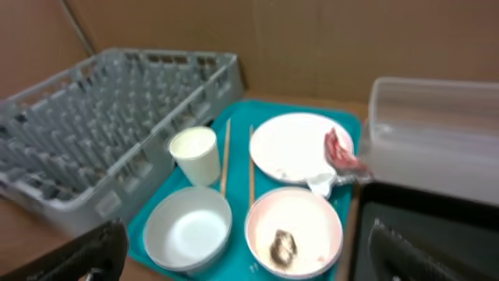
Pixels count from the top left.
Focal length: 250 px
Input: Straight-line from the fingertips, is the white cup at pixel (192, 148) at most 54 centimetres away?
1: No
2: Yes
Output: 2
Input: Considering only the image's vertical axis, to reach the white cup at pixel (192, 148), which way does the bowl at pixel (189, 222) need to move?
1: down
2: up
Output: 2
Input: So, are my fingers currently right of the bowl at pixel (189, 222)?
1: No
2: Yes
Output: 2
